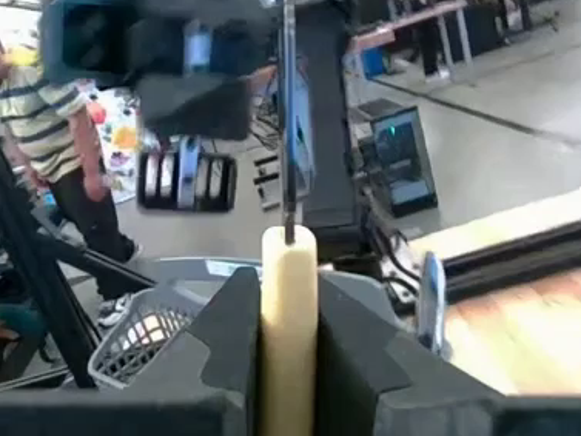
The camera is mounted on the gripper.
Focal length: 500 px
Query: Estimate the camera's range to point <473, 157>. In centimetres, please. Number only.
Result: 301
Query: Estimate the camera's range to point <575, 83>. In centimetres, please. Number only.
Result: 371
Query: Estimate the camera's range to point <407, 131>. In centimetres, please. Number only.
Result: 253
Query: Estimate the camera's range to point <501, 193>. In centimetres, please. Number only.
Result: 249
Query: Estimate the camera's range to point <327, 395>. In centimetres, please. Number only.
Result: 8
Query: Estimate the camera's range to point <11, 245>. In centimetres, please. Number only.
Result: 54
